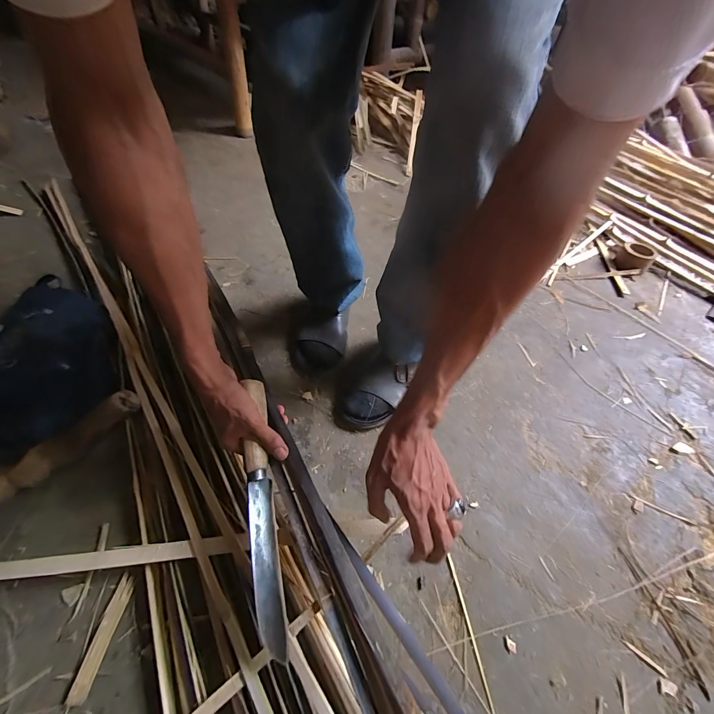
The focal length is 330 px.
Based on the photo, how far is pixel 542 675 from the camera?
405 mm

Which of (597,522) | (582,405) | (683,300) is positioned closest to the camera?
(597,522)

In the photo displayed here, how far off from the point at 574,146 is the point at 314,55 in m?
0.253

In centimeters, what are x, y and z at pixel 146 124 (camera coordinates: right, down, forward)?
(-15.6, -17.3, 24.6)

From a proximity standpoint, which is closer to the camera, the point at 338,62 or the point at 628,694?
the point at 338,62

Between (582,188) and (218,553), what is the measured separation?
52.8 cm

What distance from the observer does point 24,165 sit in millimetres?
1176

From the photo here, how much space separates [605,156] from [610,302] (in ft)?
2.668

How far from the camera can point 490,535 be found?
499 mm

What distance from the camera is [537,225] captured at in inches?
9.33

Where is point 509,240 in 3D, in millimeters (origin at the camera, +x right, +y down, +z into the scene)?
(115, -88, 250)

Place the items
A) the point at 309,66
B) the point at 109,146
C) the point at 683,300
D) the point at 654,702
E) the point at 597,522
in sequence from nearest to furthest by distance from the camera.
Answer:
the point at 109,146 → the point at 309,66 → the point at 654,702 → the point at 597,522 → the point at 683,300

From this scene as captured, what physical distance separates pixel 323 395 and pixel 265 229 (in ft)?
1.988

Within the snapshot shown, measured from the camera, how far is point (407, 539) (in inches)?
19.55

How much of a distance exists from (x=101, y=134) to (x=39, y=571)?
502 mm

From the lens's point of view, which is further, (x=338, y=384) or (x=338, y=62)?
(x=338, y=384)

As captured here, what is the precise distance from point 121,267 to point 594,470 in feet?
3.448

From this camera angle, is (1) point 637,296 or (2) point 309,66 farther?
(1) point 637,296

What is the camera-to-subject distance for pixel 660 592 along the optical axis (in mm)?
465

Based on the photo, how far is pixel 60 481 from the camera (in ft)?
1.655

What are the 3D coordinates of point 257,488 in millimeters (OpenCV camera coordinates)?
(-118, 155, 392)

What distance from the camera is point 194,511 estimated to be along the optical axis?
45.8 centimetres

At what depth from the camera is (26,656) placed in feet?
1.298
